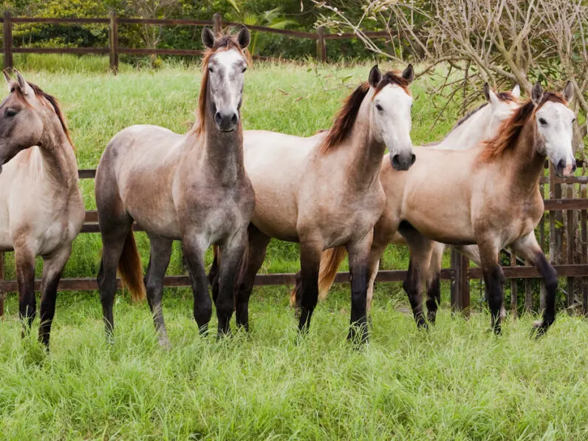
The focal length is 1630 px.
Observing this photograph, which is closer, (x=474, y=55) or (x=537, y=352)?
(x=537, y=352)

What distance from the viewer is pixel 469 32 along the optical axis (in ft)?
56.5

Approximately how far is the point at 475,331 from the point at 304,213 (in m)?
1.55

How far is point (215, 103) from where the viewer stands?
10227 millimetres

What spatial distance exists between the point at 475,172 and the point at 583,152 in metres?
5.16

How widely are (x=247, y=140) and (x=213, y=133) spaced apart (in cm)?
324

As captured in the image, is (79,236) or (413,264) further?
(79,236)

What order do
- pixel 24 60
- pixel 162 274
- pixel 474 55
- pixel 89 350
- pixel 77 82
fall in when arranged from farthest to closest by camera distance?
pixel 24 60 → pixel 77 82 → pixel 474 55 → pixel 162 274 → pixel 89 350

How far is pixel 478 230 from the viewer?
1250 centimetres

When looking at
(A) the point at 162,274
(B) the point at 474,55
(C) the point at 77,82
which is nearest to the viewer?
(A) the point at 162,274

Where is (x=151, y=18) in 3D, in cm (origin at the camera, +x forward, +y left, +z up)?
(4993, 437, 622)

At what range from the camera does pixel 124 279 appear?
44.8 feet

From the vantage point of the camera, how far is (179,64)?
42.1 meters

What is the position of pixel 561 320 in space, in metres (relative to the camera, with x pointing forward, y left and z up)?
(14.59, -2.39, -0.90)

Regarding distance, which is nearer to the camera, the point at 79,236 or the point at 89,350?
the point at 89,350

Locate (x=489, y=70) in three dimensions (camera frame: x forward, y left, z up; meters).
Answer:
(18.57, -2.22, 1.71)

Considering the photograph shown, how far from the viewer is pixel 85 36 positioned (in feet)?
165

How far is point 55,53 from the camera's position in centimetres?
4028

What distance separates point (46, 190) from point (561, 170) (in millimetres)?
3619

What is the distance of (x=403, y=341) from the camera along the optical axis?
11.5m

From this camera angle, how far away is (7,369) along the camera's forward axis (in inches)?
375

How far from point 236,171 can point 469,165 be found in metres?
2.89

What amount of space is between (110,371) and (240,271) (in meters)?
4.05
